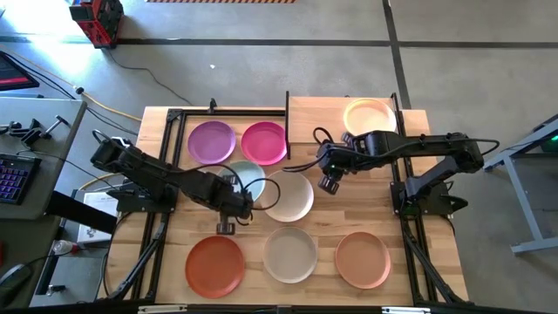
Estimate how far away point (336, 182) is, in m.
0.766
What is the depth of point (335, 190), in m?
0.762
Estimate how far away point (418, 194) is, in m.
0.885
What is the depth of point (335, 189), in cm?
76.3
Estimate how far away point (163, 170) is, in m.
0.656
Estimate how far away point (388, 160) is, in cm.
61.4
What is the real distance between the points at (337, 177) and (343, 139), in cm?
10.7
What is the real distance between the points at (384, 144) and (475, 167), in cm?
24.4
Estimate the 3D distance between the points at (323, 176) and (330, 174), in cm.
3.3
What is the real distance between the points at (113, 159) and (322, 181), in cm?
53.1
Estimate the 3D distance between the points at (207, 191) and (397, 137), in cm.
45.8
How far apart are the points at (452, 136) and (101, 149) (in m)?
0.828
